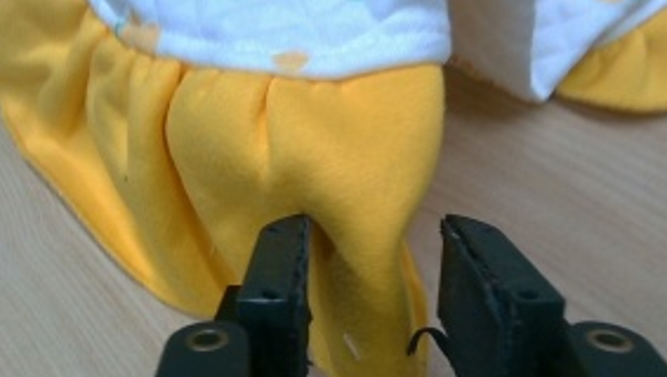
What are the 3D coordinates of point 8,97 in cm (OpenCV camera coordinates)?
(-12.1, -3.3, 19.1)

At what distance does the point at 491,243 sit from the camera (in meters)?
0.088

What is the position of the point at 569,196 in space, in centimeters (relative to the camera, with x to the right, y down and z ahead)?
(7.1, 0.3, 15.4)

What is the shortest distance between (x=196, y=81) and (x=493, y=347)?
0.289 feet

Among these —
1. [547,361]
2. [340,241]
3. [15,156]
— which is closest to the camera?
[547,361]

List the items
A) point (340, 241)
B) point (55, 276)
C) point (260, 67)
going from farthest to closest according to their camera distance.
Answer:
point (55, 276) → point (260, 67) → point (340, 241)

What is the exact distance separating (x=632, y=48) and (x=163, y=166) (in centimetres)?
15.1

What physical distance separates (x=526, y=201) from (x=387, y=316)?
0.259ft

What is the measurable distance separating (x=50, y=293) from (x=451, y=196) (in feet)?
0.428

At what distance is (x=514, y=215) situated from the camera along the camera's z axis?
0.501 ft

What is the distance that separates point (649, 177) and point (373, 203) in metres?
0.107

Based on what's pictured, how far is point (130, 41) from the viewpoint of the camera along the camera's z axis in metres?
0.140

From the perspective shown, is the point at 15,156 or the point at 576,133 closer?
the point at 576,133

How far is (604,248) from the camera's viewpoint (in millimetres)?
143

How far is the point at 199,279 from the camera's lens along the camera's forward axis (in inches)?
5.09

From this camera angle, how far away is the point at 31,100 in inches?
7.27

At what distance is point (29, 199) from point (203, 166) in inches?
4.66

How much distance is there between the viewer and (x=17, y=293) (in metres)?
0.162

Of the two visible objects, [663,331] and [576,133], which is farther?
[576,133]

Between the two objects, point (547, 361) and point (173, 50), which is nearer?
point (547, 361)

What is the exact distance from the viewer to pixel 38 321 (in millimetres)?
155

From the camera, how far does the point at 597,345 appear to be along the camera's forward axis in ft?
0.214

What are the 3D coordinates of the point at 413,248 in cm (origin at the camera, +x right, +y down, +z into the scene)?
(2.4, 1.8, 15.1)
